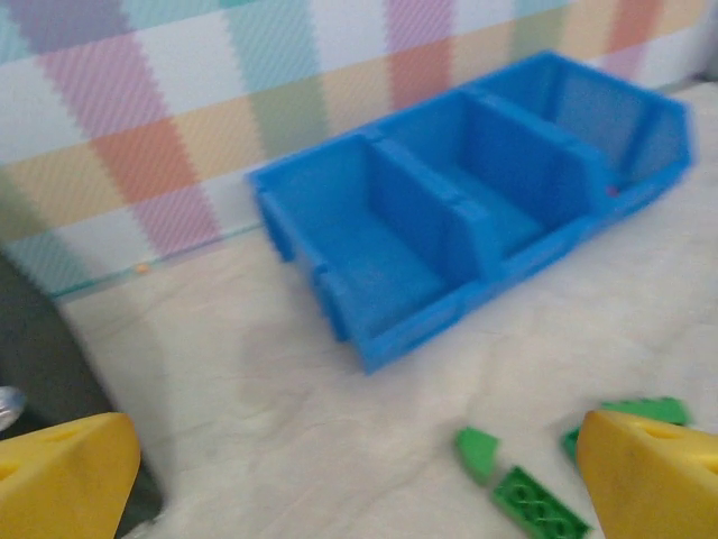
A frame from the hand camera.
Operator: the spot at (46, 318) vs the spot at (54, 181), which is further away
Robot: spot at (54, 181)
Operator: i need the depth for the spot at (430, 410)
[centimeters] A rough figure will do.
Robot: 40
Operator: how far away is the spot at (430, 410) from the spot at (410, 38)
[centimeters] A rough figure will do.
Robot: 42
Operator: Who's closer to the camera, the spot at (410, 38) or the spot at (325, 353)?
Robot: spot at (325, 353)
Operator: Depth ordering question: the spot at (425, 466) in front of the spot at (656, 174) relative to the camera? True or false?
Robot: True.
